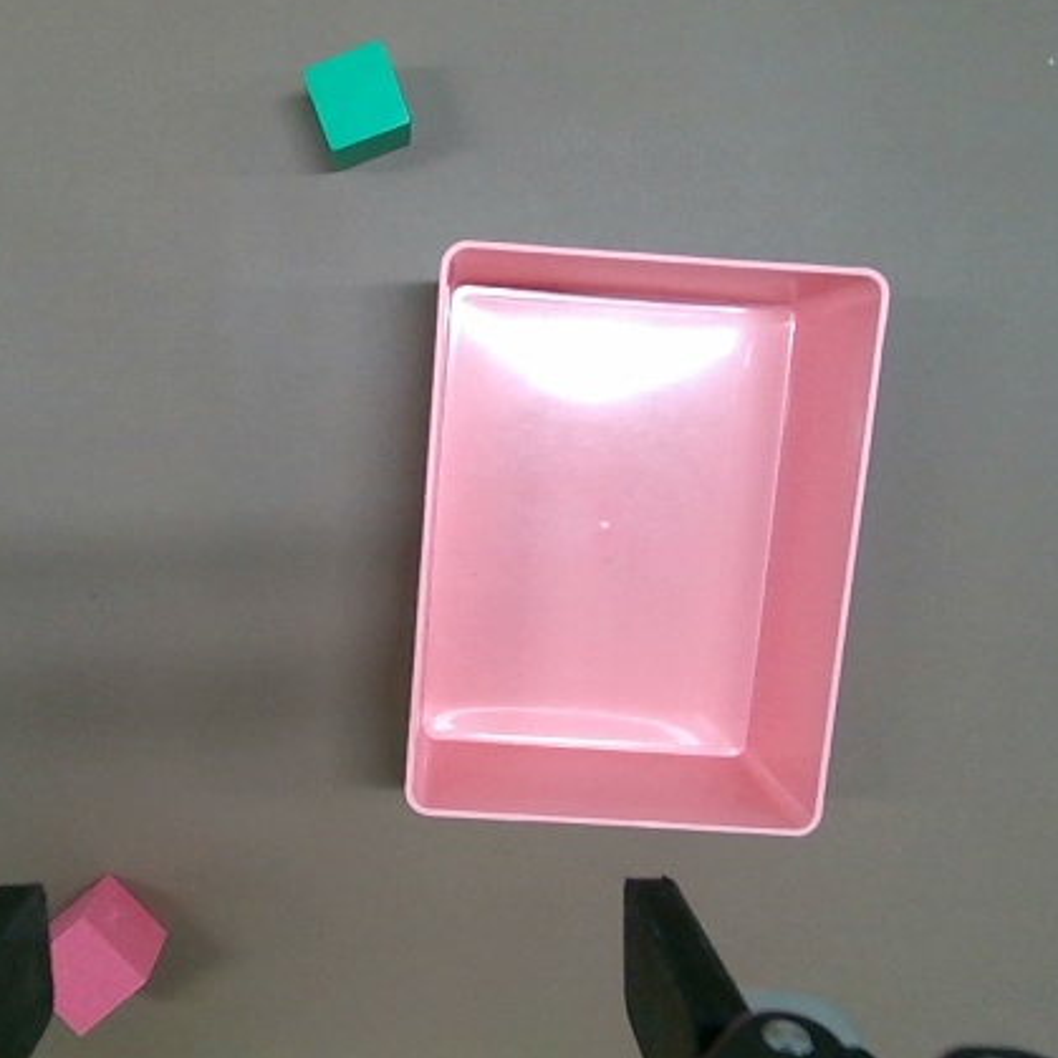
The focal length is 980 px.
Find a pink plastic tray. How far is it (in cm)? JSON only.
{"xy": [652, 422], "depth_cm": 63.2}
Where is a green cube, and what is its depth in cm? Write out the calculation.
Location: (354, 92)
Edges: (318, 120), (401, 89)
Size in pixels = sqrt((401 - 318)**2 + (120 - 89)**2) = 89 px
Physical size ~ 5.1 cm
Distance from the camera = focal length * physical size / size in pixels = 980 * 5.1 / 89 = 56.2 cm
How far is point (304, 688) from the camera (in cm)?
66.1
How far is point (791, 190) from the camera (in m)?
0.61
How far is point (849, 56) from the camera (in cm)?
59.9
